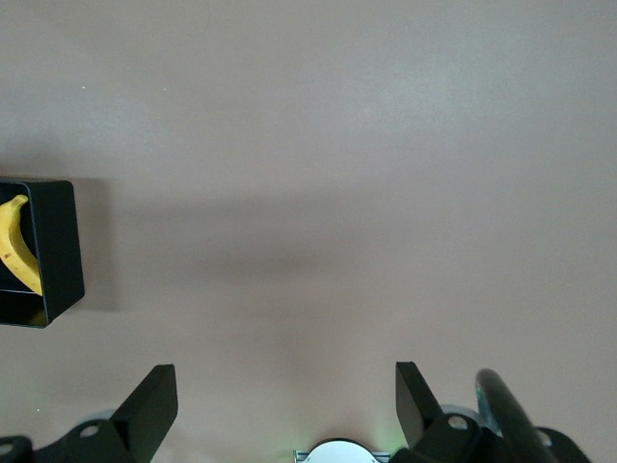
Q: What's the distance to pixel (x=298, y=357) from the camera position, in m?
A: Around 0.685 meters.
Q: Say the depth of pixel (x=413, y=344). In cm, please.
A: I'd estimate 65.3 centimeters.
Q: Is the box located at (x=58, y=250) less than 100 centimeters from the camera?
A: Yes
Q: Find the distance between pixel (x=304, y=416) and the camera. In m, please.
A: Its depth is about 0.715 meters.
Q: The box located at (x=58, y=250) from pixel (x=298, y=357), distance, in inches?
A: Just about 17.7 inches.
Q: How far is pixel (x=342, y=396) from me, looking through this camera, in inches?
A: The camera is 27.3 inches from pixel (x=342, y=396).
